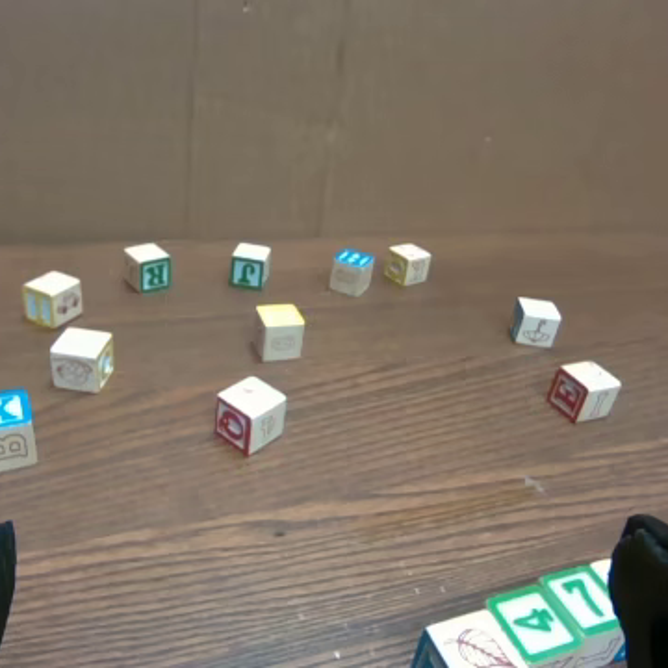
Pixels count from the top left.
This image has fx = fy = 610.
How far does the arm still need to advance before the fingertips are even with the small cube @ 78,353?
262 mm
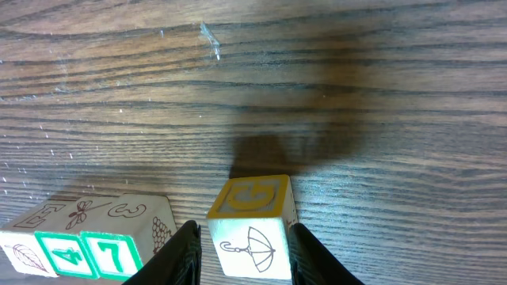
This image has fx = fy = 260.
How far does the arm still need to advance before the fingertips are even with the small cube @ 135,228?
18 mm
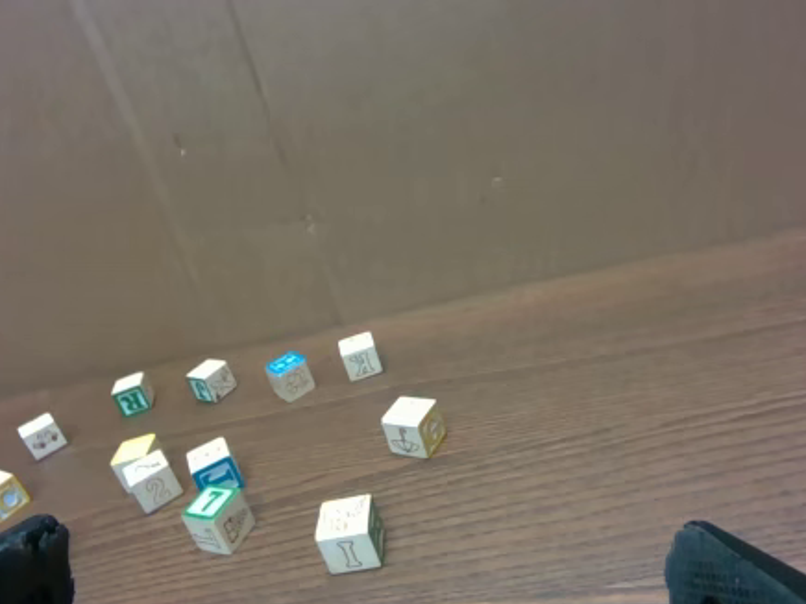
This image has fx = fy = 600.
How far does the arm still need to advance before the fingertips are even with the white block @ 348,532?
179 mm
